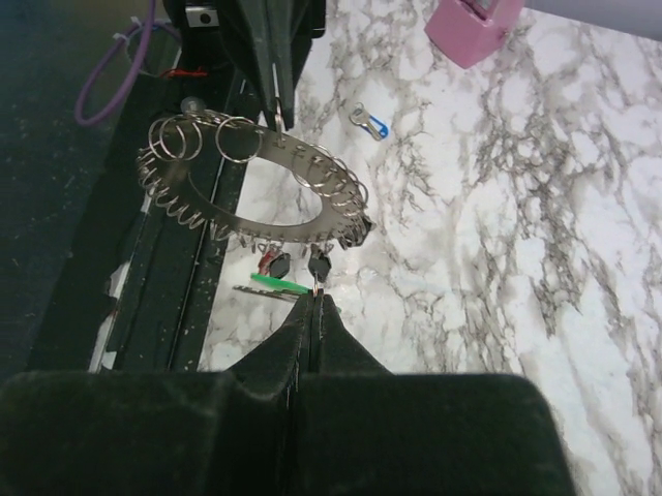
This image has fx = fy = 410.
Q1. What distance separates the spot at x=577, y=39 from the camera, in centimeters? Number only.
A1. 65.7

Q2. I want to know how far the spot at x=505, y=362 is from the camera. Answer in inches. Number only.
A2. 17.5

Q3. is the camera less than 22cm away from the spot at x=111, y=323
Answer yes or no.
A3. no

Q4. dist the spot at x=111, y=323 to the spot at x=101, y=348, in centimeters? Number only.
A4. 2.4

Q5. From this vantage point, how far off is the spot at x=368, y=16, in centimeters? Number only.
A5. 60.2

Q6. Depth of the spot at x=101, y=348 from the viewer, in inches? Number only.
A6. 15.2

